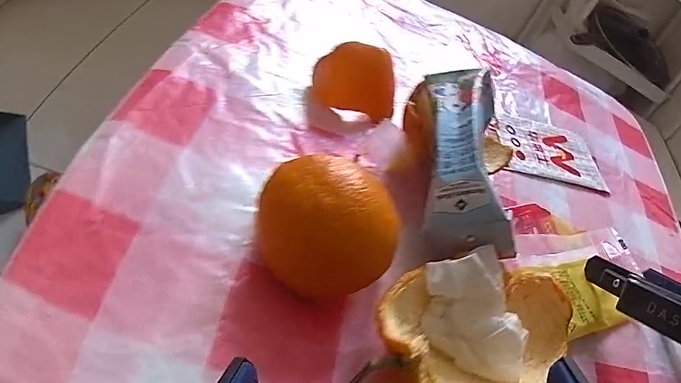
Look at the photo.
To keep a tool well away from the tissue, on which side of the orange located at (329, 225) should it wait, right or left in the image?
left

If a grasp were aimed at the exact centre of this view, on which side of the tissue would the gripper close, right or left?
left

